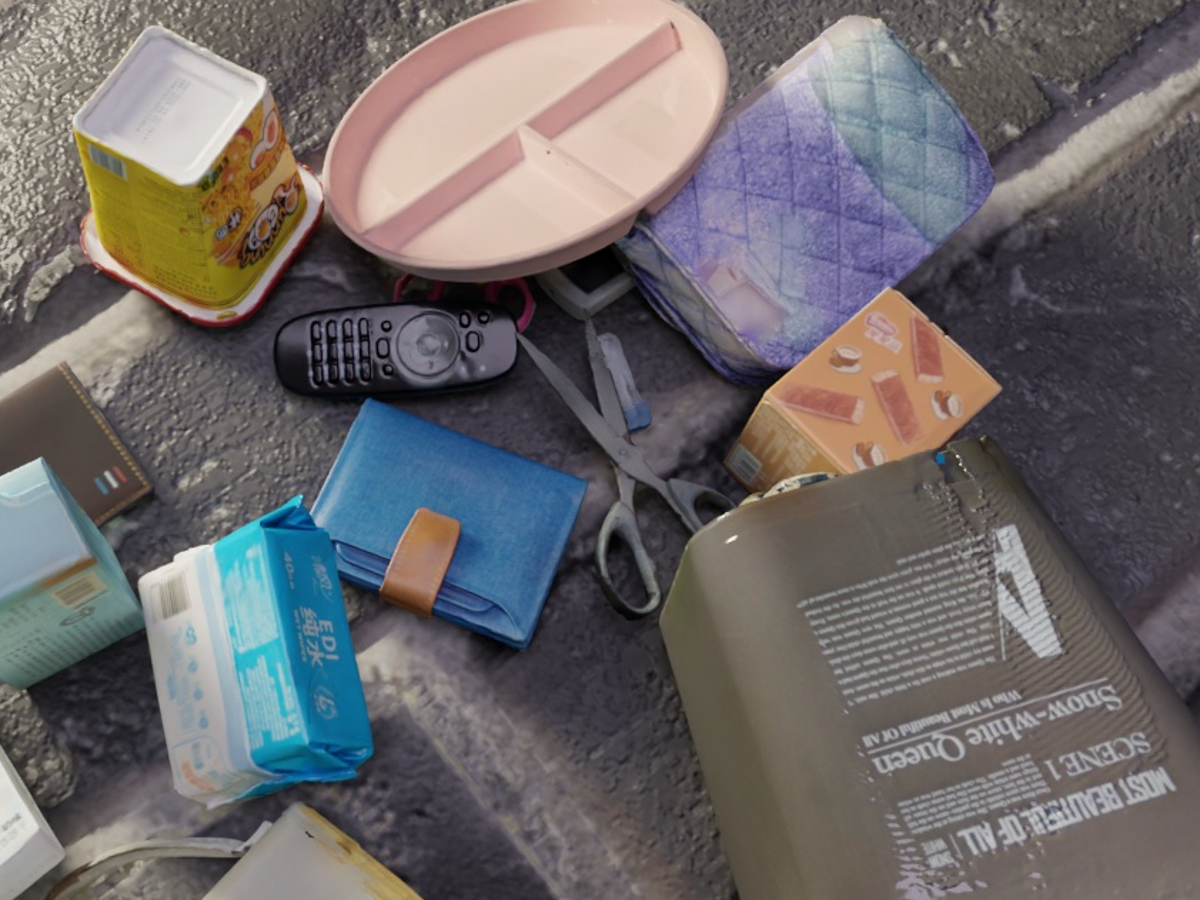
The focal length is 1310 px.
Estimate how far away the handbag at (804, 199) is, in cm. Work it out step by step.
Opposite edges: (670, 325), (938, 82)
True size across the view ~ 20.1 cm
Size in pixels = sqrt((938 - 670)**2 + (325 - 82)**2) = 362 px
Distance = focal length * true size / size in pixels = 1310 * 20.1 / 362 = 72.7 cm
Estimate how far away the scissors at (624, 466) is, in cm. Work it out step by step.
Opposite edges: (535, 345), (628, 618)
True size across the view ~ 15.3 cm
Size in pixels = sqrt((628 - 535)**2 + (618 - 345)**2) = 288 px
Distance = focal length * true size / size in pixels = 1310 * 15.3 / 288 = 69.6 cm
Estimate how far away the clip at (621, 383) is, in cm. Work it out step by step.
Opposite edges: (607, 332), (641, 430)
True size across the view ~ 5.7 cm
Size in pixels = sqrt((641 - 607)**2 + (430 - 332)**2) = 104 px
Distance = focal length * true size / size in pixels = 1310 * 5.7 / 104 = 71.8 cm
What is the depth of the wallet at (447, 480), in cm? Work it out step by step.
Opposite edges: (326, 476), (559, 565)
True size across the view ~ 13.1 cm
Size in pixels = sqrt((559 - 326)**2 + (565 - 476)**2) = 249 px
Distance = focal length * true size / size in pixels = 1310 * 13.1 / 249 = 68.9 cm
